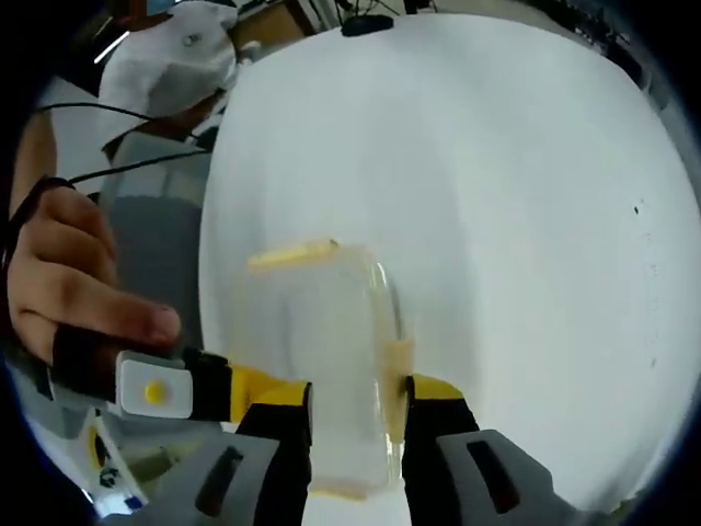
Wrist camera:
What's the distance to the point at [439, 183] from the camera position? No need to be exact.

approx. 19 cm

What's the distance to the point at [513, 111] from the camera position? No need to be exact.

approx. 18 cm

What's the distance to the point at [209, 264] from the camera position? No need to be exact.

approx. 25 cm

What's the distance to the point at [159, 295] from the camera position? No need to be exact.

approx. 23 cm

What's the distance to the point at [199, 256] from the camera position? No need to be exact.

approx. 26 cm

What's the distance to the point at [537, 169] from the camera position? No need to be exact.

approx. 16 cm

